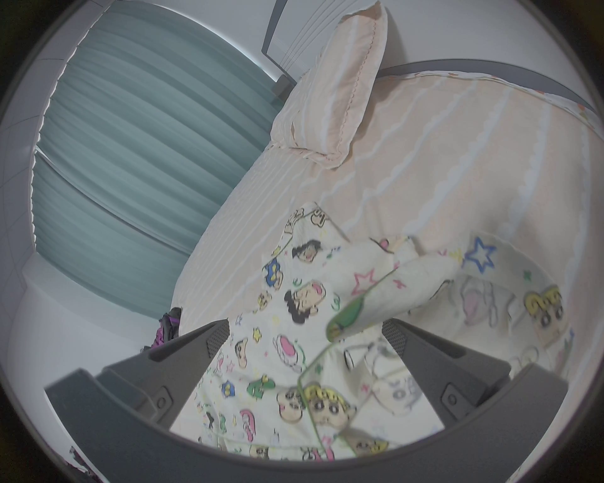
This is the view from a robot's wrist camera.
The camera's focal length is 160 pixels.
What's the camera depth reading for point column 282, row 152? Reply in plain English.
It's 0.583 metres away.
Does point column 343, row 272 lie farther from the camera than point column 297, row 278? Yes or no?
No
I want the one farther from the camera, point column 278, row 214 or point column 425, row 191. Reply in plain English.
Point column 278, row 214 is the more distant one.
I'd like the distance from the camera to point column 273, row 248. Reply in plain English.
Around 0.307 metres.
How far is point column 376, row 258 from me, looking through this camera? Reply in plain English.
Its depth is about 0.139 metres.
